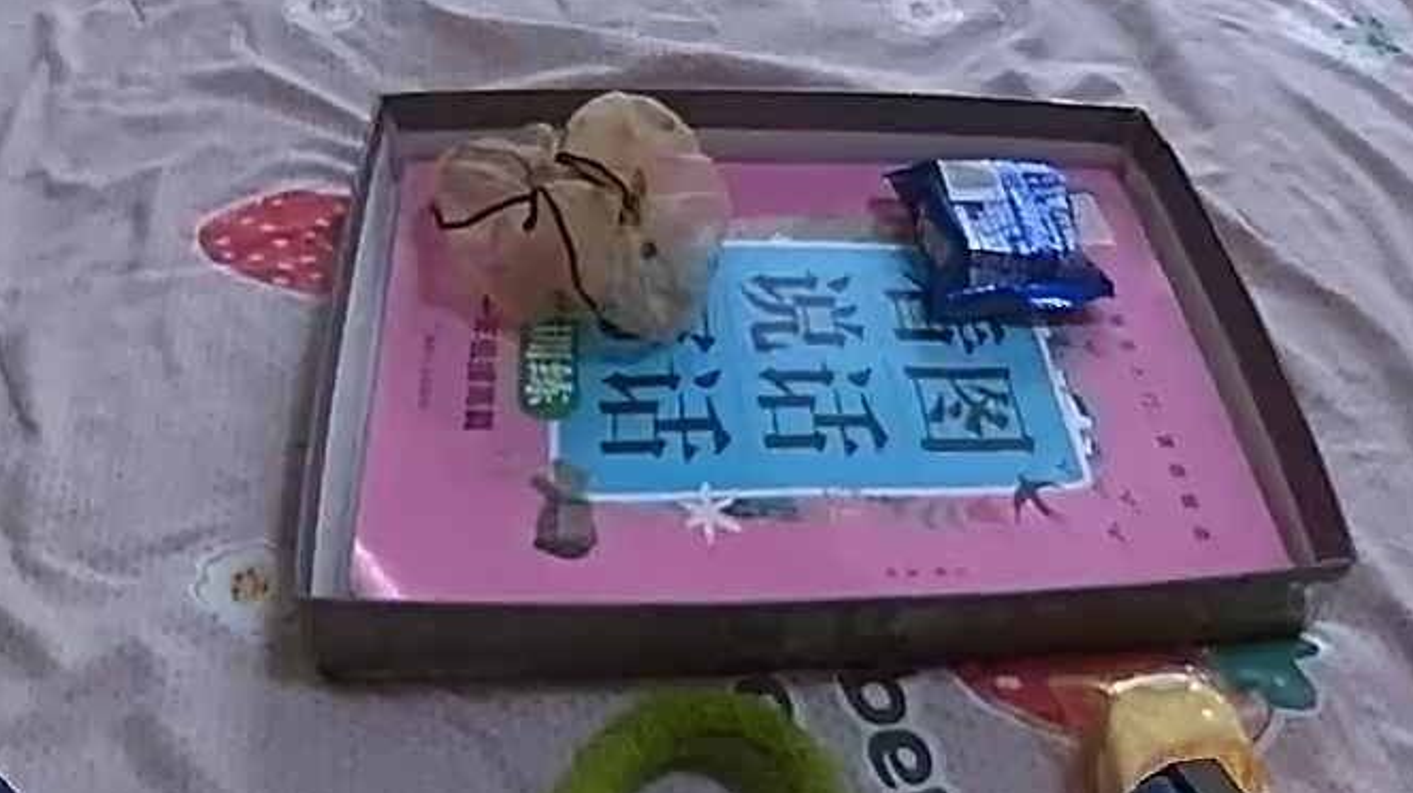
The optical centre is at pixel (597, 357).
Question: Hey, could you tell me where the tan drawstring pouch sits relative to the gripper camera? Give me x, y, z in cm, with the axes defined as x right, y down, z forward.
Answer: (0.1, -5.8, 42.1)

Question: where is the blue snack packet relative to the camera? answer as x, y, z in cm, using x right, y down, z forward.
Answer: (14.5, -5.5, 43.8)

